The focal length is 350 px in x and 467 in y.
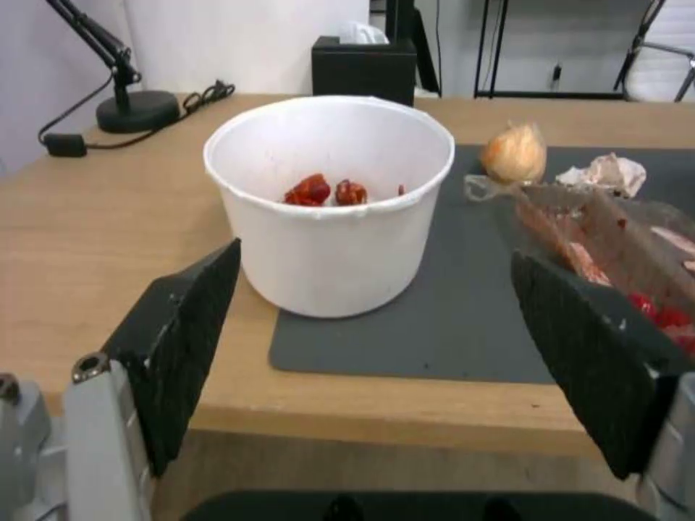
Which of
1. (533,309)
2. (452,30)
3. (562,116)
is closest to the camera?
(533,309)

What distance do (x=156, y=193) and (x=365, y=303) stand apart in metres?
0.342

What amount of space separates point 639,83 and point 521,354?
2408 millimetres

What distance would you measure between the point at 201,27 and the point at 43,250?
0.543 m

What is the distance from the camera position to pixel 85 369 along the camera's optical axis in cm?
7.3

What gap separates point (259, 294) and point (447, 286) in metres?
0.181

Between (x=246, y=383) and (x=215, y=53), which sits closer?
(x=246, y=383)

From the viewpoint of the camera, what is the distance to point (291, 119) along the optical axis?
41.5 cm

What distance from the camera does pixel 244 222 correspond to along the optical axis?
277 mm

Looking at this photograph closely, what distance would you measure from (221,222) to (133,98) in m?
0.436

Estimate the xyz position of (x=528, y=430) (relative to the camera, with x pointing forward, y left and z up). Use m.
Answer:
(0.243, -0.127, -0.089)

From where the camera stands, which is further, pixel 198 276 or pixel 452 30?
pixel 452 30

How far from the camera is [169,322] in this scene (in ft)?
0.273

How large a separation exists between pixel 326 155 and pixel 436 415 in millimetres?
271

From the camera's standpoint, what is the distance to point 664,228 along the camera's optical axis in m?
0.407

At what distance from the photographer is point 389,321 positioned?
1.006ft

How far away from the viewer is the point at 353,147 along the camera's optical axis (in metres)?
0.426

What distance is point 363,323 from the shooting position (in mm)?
305

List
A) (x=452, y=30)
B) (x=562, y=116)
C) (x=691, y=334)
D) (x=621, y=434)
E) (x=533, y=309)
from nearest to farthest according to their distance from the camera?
(x=621, y=434) → (x=533, y=309) → (x=691, y=334) → (x=562, y=116) → (x=452, y=30)

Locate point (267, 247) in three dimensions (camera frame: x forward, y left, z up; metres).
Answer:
(0.276, 0.062, 0.007)

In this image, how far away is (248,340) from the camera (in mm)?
297

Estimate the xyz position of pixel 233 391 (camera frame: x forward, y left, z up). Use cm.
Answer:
(26.4, 8.5, -7.4)

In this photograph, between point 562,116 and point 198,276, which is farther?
point 562,116
